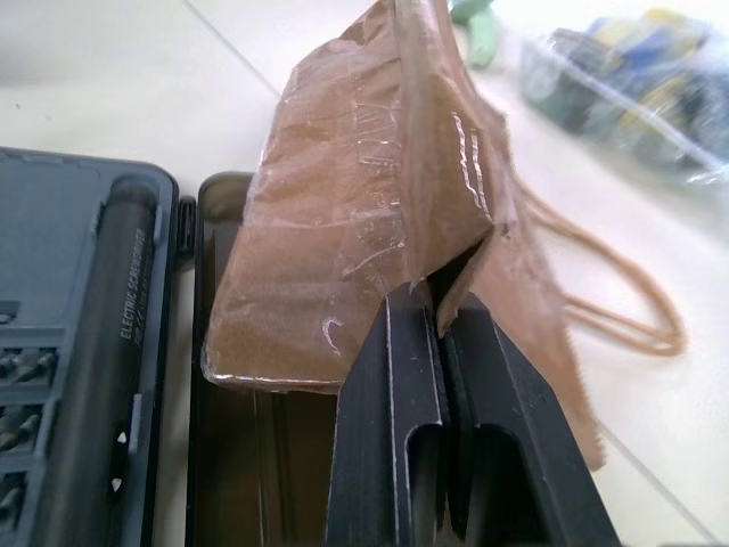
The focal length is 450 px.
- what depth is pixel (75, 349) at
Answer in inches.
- 4.7 in
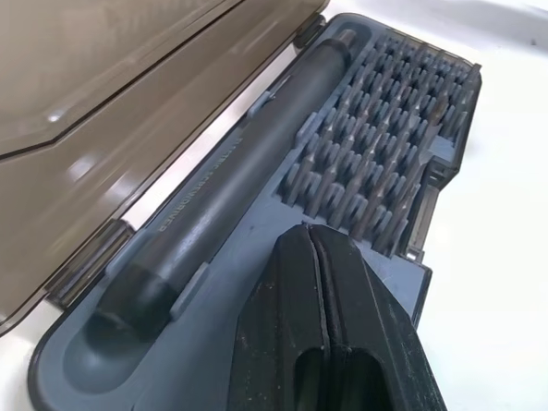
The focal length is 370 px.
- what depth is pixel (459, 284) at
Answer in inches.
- 5.0 in
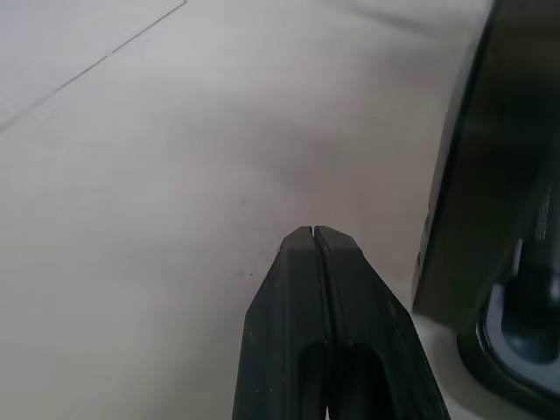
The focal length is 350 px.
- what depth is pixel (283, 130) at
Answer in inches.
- 6.2 in
